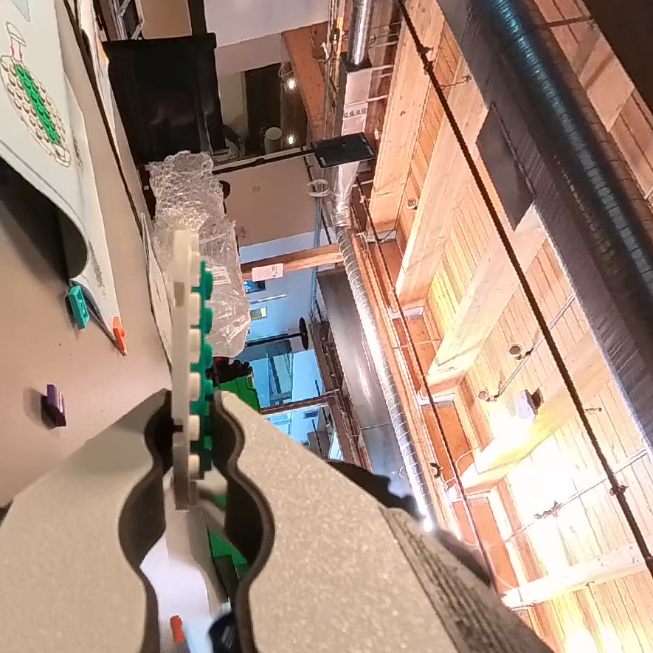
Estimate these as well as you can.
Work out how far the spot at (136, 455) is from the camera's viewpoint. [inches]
3.9 inches, roughly.

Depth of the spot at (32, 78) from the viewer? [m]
Estimated at 0.216 meters.

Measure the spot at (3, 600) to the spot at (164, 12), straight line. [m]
They're about 3.032 meters apart.

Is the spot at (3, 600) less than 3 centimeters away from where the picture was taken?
no

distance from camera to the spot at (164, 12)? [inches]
I'd say 107.3 inches.

